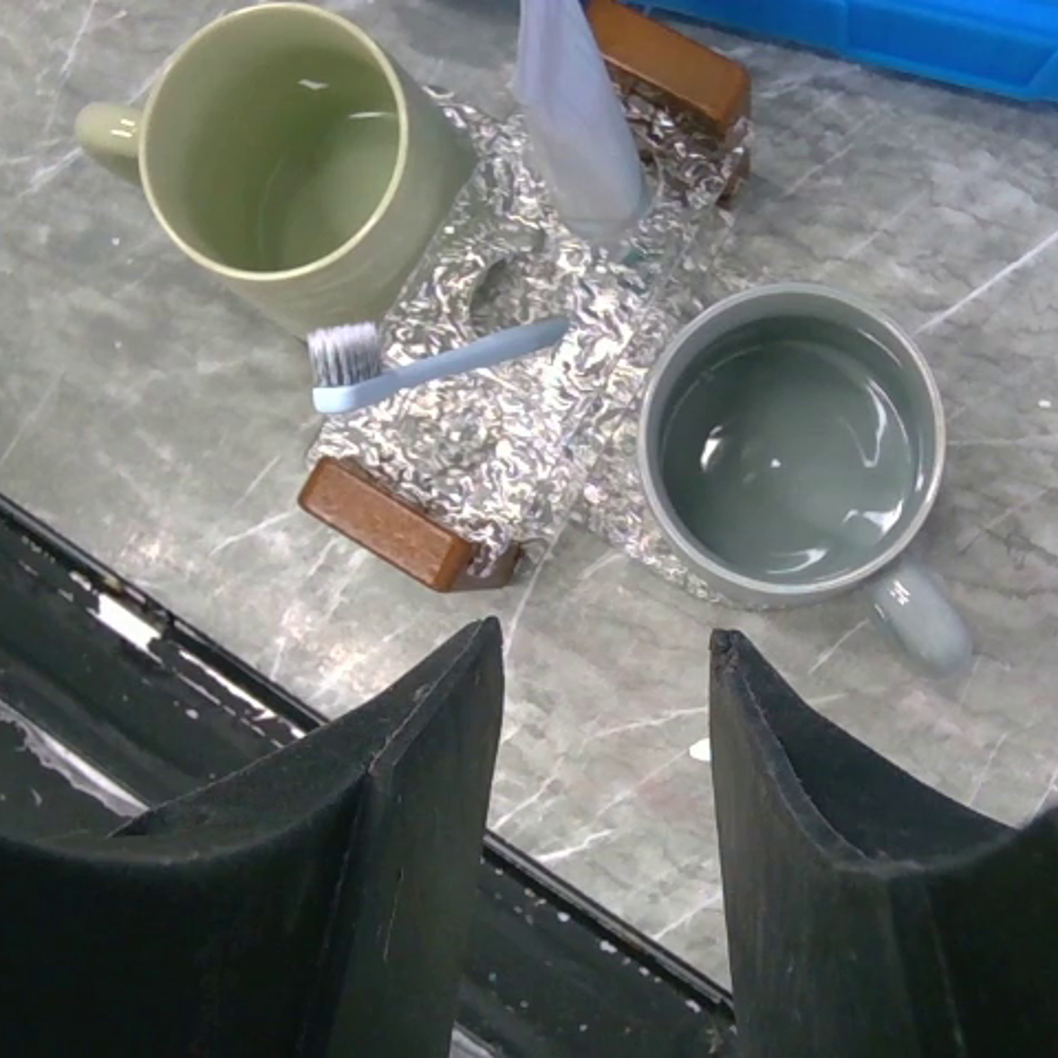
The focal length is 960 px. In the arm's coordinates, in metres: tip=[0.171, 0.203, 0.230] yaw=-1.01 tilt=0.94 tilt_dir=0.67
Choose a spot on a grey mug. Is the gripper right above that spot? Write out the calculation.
Grey mug: pixel (792, 417)
Where the gripper would land: (711, 610)
Gap right in the image ≈ 0.031 m
Gap up in the image ≈ 0.070 m
Image right, in the arm's axes = (cos(yaw), sin(yaw)) = (cos(-1.01), sin(-1.01)) = (0.532, -0.847)
Image up, in the arm's axes = (-sin(yaw), cos(yaw)) = (0.847, 0.532)
Move = gap right * image right + gap up * image up = 0.031 * (0.532, -0.847) + 0.070 * (0.847, 0.532) = (0.076, 0.011) m
Target = tip + move = (0.171, 0.203) + (0.076, 0.011) = (0.247, 0.214) m
Length of the move = sqrt(0.076^2 + 0.011^2) = 0.077 m
Lined up (within 0.02 m)? 0.077 >= 0.02, so no
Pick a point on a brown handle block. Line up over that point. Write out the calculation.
Brown handle block: pixel (349, 501)
Where the gripper would land: (711, 610)
Gap right in the image ≈ -0.108 m
Gap up in the image ≈ 0.036 m
Image right, in the arm's axes = (cos(yaw), sin(yaw)) = (cos(-1.01), sin(-1.01)) = (0.532, -0.847)
Image up, in the arm's axes = (-sin(yaw), cos(yaw)) = (0.847, 0.532)
Move = gap right * image right + gap up * image up = -0.108 * (0.532, -0.847) + 0.036 * (0.847, 0.532) = (-0.027, 0.111) m
Target = tip + move = (0.171, 0.203) + (-0.027, 0.111) = (0.144, 0.314) m
Length of the move = sqrt((-0.027)^2 + 0.111^2) = 0.114 m
Lined up already (within 0.02 m)? 0.114 >= 0.02, so no
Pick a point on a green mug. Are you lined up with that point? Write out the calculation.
Green mug: pixel (298, 159)
Where the gripper would land: (711, 610)
Gap right in the image ≈ -0.159 m
Gap up in the image ≈ 0.175 m
Image right, in the arm's axes = (cos(yaw), sin(yaw)) = (cos(-1.01), sin(-1.01)) = (0.532, -0.847)
Image up, in the arm's axes = (-sin(yaw), cos(yaw)) = (0.847, 0.532)
Move = gap right * image right + gap up * image up = -0.159 * (0.532, -0.847) + 0.175 * (0.847, 0.532) = (0.064, 0.228) m
Target = tip + move = (0.171, 0.203) + (0.064, 0.228) = (0.235, 0.431) m
Length of the move = sqrt(0.064^2 + 0.228^2) = 0.237 m
Lined up (within 0.02 m)? 0.237 >= 0.02, so no
